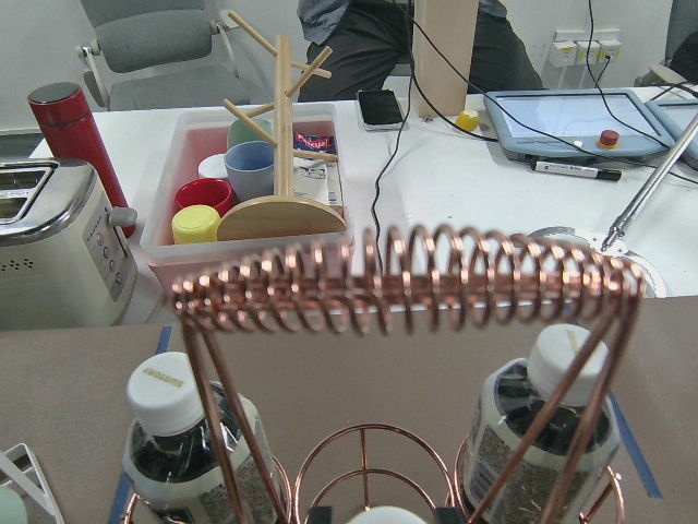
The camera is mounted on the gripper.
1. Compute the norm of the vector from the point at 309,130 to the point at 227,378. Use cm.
68.0
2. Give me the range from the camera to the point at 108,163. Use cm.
69.9
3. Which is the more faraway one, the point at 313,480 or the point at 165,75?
point at 165,75
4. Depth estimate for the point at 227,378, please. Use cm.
14.5
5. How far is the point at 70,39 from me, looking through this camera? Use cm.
209.6
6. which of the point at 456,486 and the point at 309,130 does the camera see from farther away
point at 309,130
